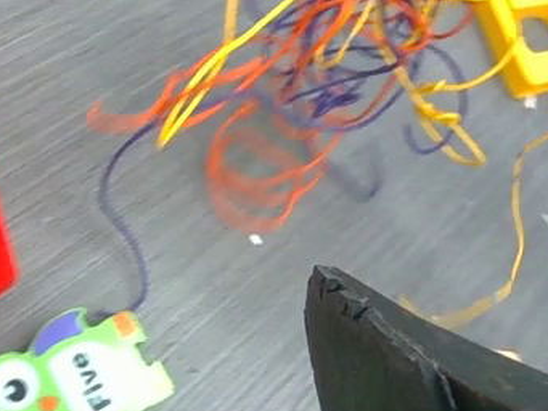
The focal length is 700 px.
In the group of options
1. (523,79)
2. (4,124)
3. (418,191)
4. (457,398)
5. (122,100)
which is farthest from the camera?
(523,79)

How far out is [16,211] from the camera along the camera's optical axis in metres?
0.274

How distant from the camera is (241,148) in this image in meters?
0.343

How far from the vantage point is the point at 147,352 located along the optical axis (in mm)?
275

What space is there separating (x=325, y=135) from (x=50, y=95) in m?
0.144

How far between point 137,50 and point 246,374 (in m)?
0.165

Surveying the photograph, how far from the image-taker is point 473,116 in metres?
0.430

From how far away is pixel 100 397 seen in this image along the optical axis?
0.788 ft

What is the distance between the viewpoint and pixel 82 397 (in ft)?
0.779

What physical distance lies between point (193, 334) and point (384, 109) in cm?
18.0

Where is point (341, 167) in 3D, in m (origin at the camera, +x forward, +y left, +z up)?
(0.366, -0.033, 0.019)

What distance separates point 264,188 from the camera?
0.338 m

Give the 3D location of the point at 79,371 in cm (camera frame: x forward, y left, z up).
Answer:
(24.1, 6.9, -6.0)

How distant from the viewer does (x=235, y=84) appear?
0.359 metres

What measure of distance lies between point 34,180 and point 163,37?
0.111m

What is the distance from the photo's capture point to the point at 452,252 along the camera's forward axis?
0.374 m

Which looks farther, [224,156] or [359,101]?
[359,101]

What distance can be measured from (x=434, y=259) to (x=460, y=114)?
102mm

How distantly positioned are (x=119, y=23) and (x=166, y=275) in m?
0.135

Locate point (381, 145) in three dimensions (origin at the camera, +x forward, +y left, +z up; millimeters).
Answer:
(386, -55, 32)

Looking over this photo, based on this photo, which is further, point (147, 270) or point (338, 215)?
point (338, 215)

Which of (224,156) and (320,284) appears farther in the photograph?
(224,156)

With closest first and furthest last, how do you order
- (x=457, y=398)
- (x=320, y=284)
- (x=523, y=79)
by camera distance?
1. (x=457, y=398)
2. (x=320, y=284)
3. (x=523, y=79)
